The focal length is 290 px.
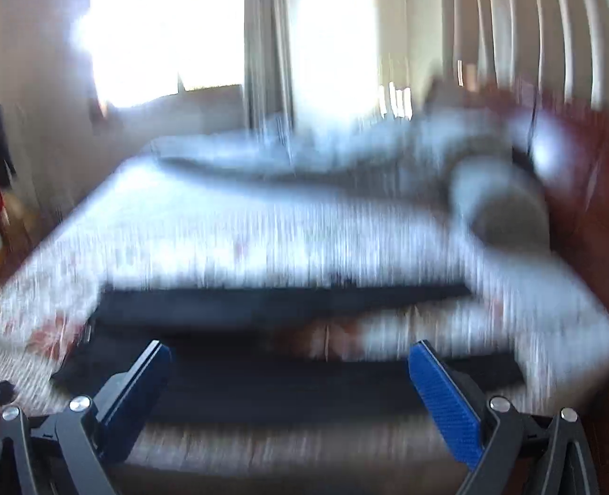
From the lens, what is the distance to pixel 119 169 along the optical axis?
2.14 metres

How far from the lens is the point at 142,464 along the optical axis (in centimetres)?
30.3

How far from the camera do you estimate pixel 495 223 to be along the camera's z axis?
2.565 feet

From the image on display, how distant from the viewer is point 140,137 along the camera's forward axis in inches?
80.88

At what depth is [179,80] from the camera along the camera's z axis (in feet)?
6.49

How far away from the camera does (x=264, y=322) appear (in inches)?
22.01

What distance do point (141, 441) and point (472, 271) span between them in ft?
2.79

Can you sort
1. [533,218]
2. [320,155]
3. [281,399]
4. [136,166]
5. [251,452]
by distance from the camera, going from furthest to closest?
[136,166], [320,155], [533,218], [281,399], [251,452]

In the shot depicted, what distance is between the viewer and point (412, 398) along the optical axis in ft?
1.33

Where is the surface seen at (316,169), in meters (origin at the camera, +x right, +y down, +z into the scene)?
(0.051, -0.321, 1.155)

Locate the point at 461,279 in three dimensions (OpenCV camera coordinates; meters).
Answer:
(0.412, 0.079, 0.677)

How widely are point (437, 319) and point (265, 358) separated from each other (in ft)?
1.20

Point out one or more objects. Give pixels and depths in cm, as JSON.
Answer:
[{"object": "pants", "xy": [289, 379], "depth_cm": 44.6}]

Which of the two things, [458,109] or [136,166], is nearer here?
[458,109]

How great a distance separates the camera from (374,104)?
2190 millimetres

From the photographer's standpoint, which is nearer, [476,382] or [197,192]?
[476,382]

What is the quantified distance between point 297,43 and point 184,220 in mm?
1666

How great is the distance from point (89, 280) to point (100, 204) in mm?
800
